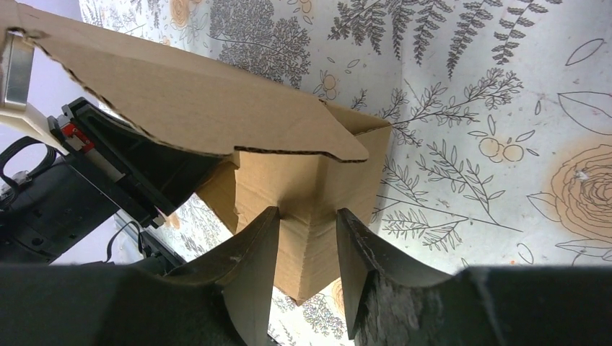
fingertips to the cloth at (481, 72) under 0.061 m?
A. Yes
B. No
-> B
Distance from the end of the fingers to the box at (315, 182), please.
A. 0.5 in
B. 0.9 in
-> B
